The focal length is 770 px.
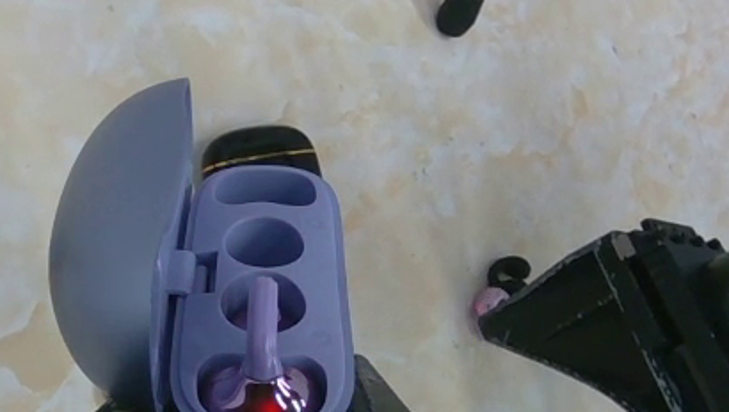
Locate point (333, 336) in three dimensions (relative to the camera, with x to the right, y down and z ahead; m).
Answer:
(-0.005, 0.020, 0.116)

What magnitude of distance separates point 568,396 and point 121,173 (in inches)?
14.51

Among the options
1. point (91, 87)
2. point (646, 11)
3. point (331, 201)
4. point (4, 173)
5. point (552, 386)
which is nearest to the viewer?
point (331, 201)

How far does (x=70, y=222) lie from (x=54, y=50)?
0.224m

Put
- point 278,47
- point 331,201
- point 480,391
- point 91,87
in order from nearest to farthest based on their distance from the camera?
point 331,201, point 91,87, point 278,47, point 480,391

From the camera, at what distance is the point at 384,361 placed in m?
0.360

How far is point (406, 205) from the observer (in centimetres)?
39.0

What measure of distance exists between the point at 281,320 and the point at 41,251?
18.9 cm

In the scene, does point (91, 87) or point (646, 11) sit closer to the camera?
point (91, 87)

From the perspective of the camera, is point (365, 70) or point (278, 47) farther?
point (365, 70)

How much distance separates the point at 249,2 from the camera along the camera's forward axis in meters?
0.361

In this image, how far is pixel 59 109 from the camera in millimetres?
294

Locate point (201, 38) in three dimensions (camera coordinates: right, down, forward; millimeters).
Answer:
(-73, -74, 341)

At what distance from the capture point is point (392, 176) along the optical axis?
388mm

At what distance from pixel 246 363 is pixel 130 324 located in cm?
1.8

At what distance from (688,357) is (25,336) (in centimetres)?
24.8

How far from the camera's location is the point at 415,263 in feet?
1.262

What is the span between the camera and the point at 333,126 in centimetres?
37.4

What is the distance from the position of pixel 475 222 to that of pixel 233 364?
31.6 cm

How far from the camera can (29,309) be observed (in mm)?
269

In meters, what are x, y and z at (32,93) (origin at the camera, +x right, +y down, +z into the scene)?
(-0.129, -0.044, 0.289)

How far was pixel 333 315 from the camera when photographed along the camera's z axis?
11.9cm
